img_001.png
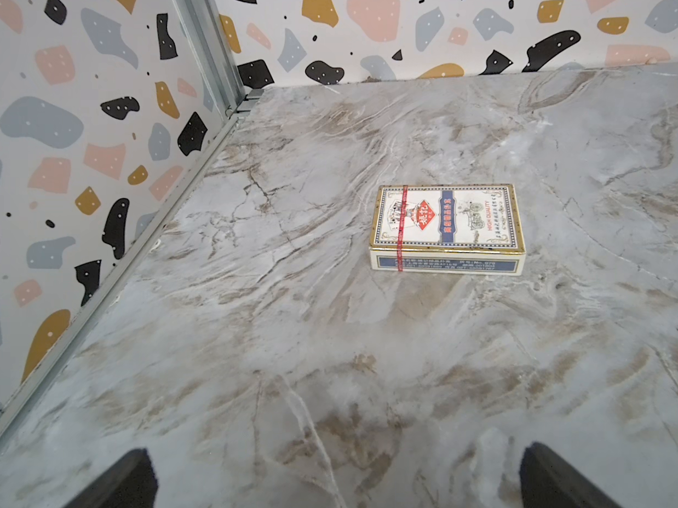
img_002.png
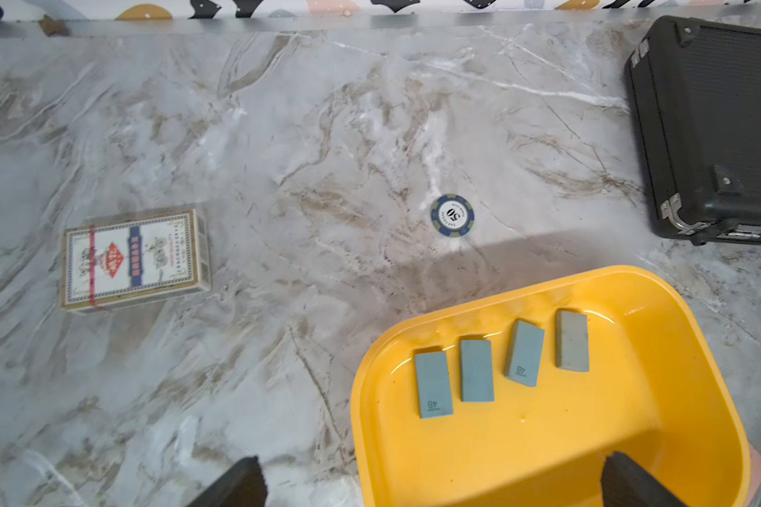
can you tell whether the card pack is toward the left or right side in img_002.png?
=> Left.
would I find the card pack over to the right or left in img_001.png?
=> Right.
